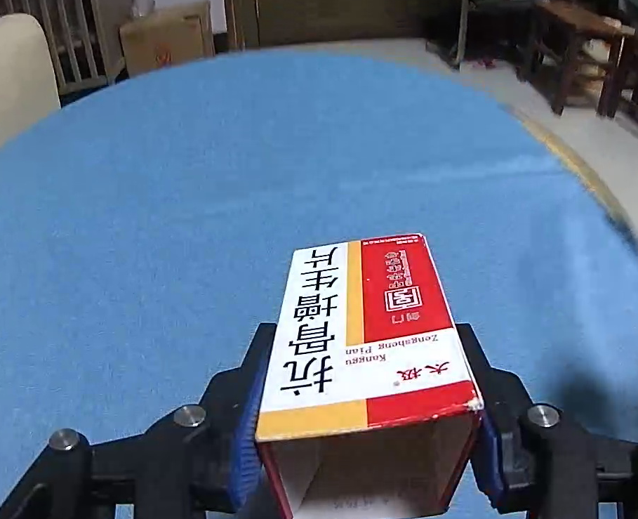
Seen from the camera, which is farther off, the surface at (418,487) or the surface at (20,300)? The surface at (20,300).
Seen from the camera, which is farther off, the surface at (283,120) or the surface at (320,279)? The surface at (283,120).
Seen from the camera, which is farther off, the surface at (317,304) or the surface at (344,385)? The surface at (317,304).
Camera-to-surface at (394,431) range? Answer in centimetres. ~7.2 cm.
Measure the straight-line distance from the surface at (418,487) to the surface at (394,431). Answer in centimetres. ~2.3 cm.
